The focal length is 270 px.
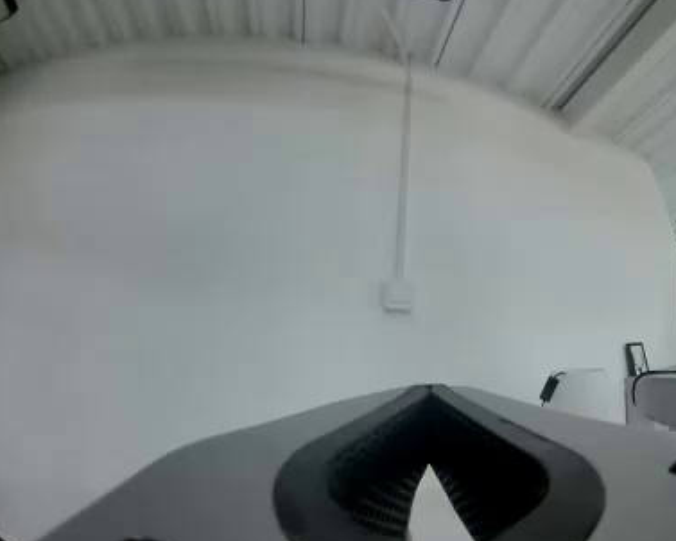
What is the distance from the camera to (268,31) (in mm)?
1110

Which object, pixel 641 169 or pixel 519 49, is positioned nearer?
pixel 519 49

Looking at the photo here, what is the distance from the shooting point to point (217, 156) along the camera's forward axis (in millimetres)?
938

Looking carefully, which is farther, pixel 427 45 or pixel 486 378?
pixel 427 45

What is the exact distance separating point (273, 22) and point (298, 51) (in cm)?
20.7

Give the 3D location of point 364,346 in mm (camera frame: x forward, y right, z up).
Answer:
(774, 71, -220)

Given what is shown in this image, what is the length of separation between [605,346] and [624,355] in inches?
6.17

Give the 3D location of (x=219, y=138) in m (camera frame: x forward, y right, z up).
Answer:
(0.958, -0.458, 0.468)

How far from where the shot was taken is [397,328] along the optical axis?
785mm

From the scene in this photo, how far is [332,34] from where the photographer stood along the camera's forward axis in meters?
1.08

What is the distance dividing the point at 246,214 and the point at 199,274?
0.23m

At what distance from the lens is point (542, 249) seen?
84.8 centimetres

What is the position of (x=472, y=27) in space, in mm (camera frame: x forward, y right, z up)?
(838, 519, 1105)

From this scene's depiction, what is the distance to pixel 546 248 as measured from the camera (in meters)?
0.85

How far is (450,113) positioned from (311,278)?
3.067ft

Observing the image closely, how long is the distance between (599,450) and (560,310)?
1066 mm

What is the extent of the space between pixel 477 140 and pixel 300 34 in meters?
1.02

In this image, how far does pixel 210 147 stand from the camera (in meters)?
0.95

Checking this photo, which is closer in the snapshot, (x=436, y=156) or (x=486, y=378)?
(x=486, y=378)

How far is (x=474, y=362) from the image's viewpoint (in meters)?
0.75

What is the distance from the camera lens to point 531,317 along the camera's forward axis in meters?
0.78
